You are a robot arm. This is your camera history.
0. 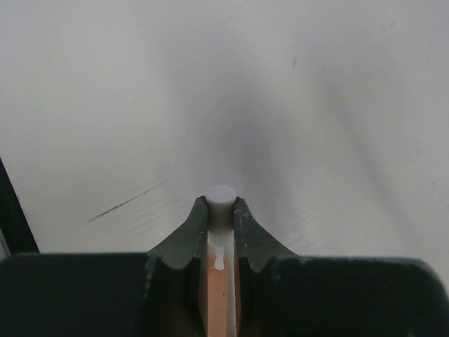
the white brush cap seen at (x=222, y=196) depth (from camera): 13.6cm
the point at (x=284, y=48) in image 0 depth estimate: 18.8cm
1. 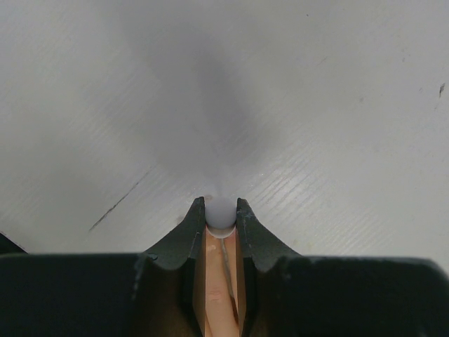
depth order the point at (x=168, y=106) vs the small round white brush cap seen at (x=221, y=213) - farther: The point at (x=168, y=106)
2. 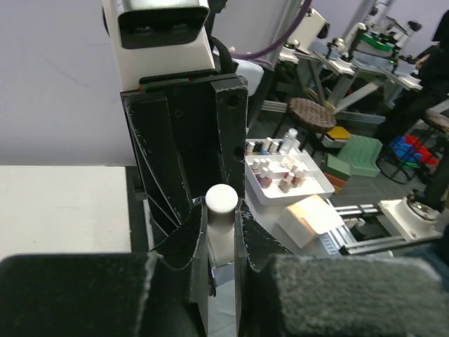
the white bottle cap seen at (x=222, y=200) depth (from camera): 13.4cm
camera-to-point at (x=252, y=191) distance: 79.9cm
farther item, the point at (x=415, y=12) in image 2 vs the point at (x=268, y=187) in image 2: The point at (x=415, y=12) in image 2
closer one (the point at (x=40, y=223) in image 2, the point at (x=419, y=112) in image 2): The point at (x=40, y=223) in image 2
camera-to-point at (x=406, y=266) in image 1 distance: 3.4cm
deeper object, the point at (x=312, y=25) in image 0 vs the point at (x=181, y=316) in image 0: The point at (x=312, y=25) in image 0
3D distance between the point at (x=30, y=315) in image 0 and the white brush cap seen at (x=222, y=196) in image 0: 10.8cm
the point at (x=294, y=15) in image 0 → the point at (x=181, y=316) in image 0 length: 19.9cm
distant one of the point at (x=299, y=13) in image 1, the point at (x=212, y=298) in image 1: The point at (x=212, y=298) in image 1
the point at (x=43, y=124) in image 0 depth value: 20.9cm
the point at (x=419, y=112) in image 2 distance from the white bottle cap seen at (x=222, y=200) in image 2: 276.9cm
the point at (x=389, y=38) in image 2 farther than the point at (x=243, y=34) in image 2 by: 162.0cm
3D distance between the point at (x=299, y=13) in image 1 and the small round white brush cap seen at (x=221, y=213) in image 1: 11.7cm
